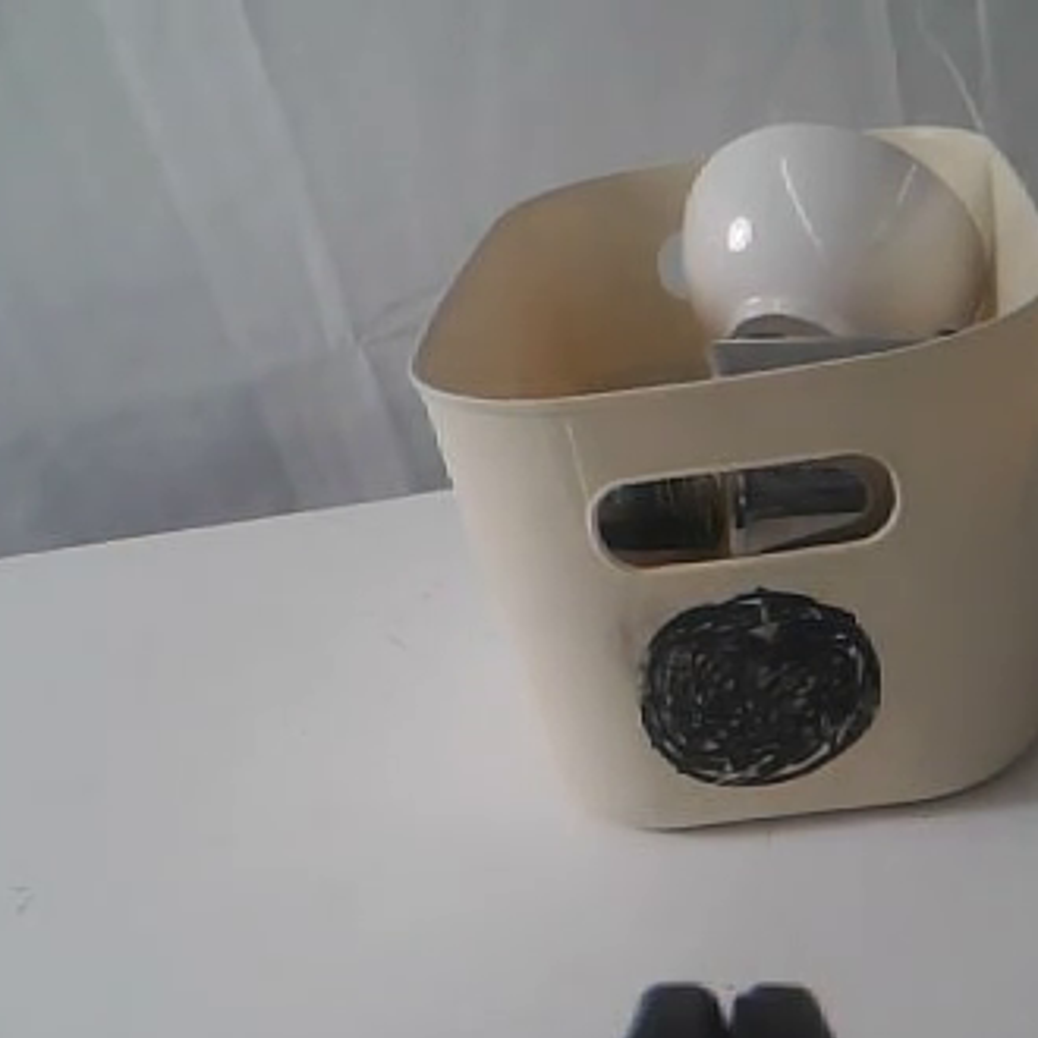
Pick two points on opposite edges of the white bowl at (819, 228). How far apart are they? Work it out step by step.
Physical size ≈ 10.2 cm
Opposite edges: (684, 231), (976, 231)
Size in the image = 976 - 684 = 292 px
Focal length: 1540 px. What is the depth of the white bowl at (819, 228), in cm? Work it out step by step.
Depth = focal length * physical size / size in the image = 1540 * 10.2 / 292 = 53.8 cm
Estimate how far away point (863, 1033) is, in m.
0.377
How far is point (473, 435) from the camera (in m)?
0.390
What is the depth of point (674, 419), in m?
0.373
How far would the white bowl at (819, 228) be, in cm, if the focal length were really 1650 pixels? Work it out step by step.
Depth = focal length * physical size / size in the image = 1650 * 10.2 / 292 = 57.6 cm
